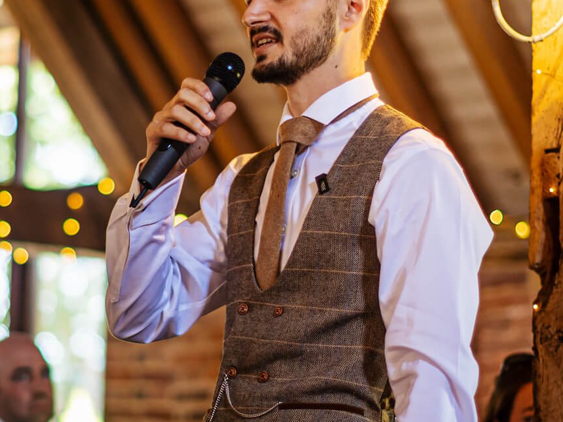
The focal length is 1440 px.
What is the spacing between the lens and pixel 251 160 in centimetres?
223

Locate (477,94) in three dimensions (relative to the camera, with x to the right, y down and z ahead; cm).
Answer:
(76, -45, 570)

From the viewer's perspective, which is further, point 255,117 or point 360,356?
point 255,117

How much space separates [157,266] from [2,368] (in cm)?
217

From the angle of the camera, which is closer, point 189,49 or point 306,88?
point 306,88

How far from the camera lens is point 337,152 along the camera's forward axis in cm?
207

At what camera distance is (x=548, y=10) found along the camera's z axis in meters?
2.42

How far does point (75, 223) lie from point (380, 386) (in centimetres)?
464

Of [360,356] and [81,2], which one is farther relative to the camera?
[81,2]

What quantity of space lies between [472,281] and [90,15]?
4698mm

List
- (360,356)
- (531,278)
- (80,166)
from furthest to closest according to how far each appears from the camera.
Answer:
(80,166), (531,278), (360,356)

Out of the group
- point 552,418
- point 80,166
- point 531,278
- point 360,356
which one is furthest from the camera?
point 80,166

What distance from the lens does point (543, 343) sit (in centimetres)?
233

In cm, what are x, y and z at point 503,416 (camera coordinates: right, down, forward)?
(50, 46, 329)

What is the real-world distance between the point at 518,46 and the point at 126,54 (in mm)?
1859

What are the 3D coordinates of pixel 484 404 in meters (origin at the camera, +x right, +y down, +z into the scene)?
(0.85, 0.82, 6.16)

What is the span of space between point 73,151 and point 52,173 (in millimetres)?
177

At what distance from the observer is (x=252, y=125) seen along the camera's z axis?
634 cm

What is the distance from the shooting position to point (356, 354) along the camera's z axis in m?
1.93

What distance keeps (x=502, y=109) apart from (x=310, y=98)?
133 inches

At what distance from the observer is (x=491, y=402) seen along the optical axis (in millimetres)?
3337

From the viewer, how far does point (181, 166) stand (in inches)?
83.3

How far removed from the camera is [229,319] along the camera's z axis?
204 cm
